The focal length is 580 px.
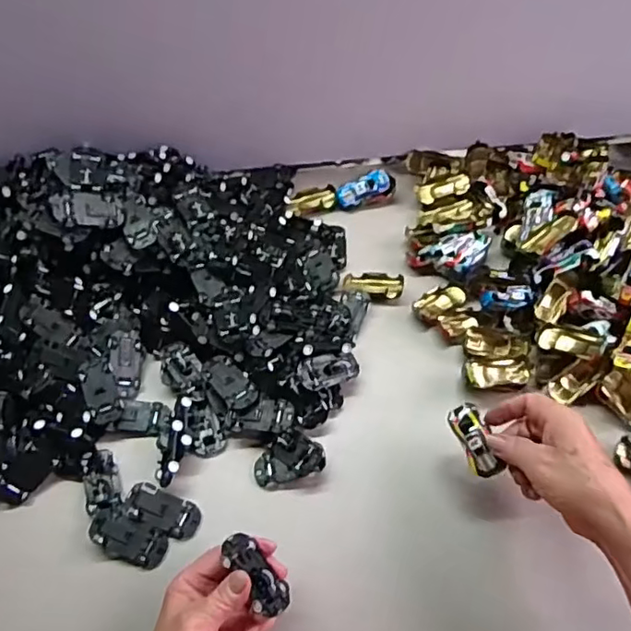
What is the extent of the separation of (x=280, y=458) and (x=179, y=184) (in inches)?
12.77

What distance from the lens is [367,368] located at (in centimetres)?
56.4

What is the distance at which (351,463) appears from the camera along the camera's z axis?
0.519 meters

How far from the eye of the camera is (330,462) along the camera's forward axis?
0.517 m

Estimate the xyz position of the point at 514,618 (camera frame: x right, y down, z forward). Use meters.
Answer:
(0.157, 0.239, 0.435)

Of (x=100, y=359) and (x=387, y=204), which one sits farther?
(x=387, y=204)

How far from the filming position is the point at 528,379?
1.768ft

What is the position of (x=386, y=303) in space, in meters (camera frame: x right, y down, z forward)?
(0.074, -0.011, 0.611)

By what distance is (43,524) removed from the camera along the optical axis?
49.6cm

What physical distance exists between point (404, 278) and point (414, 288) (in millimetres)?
15

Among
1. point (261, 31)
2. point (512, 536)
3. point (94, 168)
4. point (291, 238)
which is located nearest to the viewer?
point (512, 536)

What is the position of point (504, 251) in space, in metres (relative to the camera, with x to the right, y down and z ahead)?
(0.207, -0.069, 0.640)

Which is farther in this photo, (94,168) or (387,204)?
(387,204)

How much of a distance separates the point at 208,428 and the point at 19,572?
198 millimetres

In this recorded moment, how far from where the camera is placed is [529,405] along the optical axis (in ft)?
1.476

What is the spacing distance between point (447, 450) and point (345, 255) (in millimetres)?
243

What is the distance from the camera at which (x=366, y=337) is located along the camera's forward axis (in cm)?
58.5

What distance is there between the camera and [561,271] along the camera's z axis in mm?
573

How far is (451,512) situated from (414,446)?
67 millimetres

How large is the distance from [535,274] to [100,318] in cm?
43.9

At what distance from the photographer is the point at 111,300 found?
59.5cm

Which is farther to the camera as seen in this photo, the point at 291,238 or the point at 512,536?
the point at 291,238

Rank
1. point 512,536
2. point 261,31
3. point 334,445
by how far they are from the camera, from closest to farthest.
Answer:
point 512,536 < point 334,445 < point 261,31
